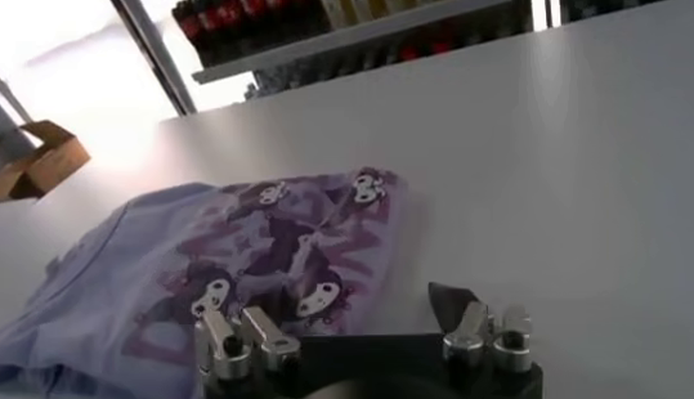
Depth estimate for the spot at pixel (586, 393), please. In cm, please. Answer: Close to 17.1 cm.
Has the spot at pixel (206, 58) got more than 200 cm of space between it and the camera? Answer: no
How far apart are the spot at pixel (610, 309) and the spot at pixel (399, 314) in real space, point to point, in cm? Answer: Roughly 10.0 cm in a straight line.
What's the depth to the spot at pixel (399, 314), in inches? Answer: Looks like 9.1 in.
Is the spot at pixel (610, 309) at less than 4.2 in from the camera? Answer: no
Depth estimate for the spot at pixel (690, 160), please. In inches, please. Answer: Maybe 9.7 in.
